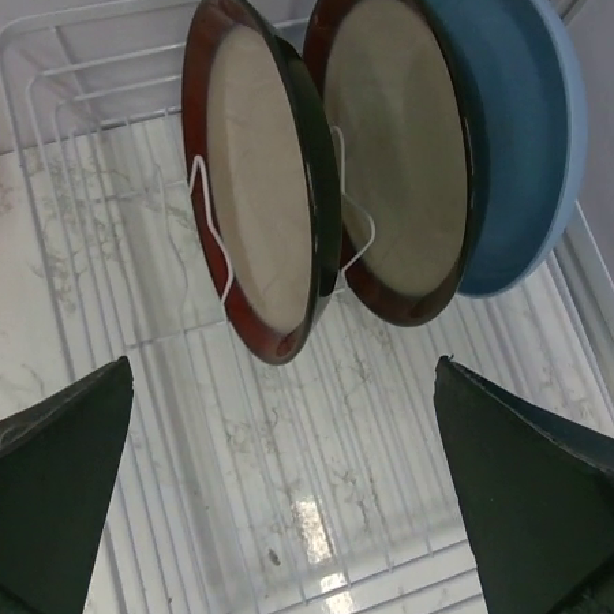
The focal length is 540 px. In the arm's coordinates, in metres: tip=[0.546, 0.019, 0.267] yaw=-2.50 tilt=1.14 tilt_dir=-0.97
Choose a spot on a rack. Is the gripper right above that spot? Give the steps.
Rack: at (285, 495)
Spot straight below the gripper: (256, 421)
Error right in the picture ≈ 0.022 m
Error up in the picture ≈ -0.051 m
Picture right, in the arm's axes = (cos(yaw), sin(yaw)) = (cos(-2.50), sin(-2.50)) = (-0.801, -0.598)
Picture up, in the arm's axes = (-sin(yaw), cos(yaw)) = (0.598, -0.801)
Move = error right × picture right + error up × picture up = 0.022 × (-0.801, -0.598) + (-0.051) × (0.598, -0.801) = (-0.048, 0.028) m
New position = tip + move = (0.546, 0.019) + (-0.048, 0.028) = (0.498, 0.047) m
Distance to move = √((-0.048)² + 0.028²) = 0.056 m
Lined up (within 0.02 m)? 0.056 ≥ 0.02, so no
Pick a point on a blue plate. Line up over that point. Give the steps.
Blue plate: at (510, 38)
Spot straight below the gripper: (256, 421)
Error right in the picture ≈ 0.123 m
Error up in the picture ≈ 0.180 m
Picture right, in the arm's axes = (cos(yaw), sin(yaw)) = (cos(-2.50), sin(-2.50)) = (-0.801, -0.598)
Picture up, in the arm's axes = (-sin(yaw), cos(yaw)) = (0.598, -0.801)
Move = error right × picture right + error up × picture up = 0.123 × (-0.801, -0.598) + 0.180 × (0.598, -0.801) = (0.009, -0.218) m
New position = tip + move = (0.546, 0.019) + (0.009, -0.218) = (0.555, -0.199) m
Distance to move = √(0.009² + (-0.218)²) = 0.218 m
Lined up already (within 0.02 m)? 0.218 ≥ 0.02, so no
